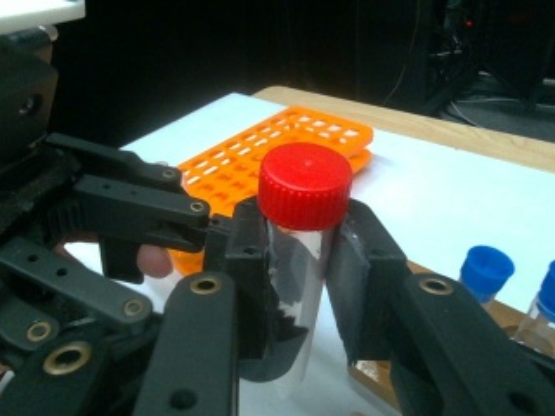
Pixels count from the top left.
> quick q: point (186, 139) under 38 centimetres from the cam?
no
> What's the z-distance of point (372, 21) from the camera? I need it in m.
1.415 metres
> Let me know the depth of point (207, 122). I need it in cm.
58.8 centimetres
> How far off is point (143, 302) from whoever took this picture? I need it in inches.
3.8 inches
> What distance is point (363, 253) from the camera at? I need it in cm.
7.2 centimetres
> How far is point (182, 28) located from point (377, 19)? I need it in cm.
71.0 centimetres
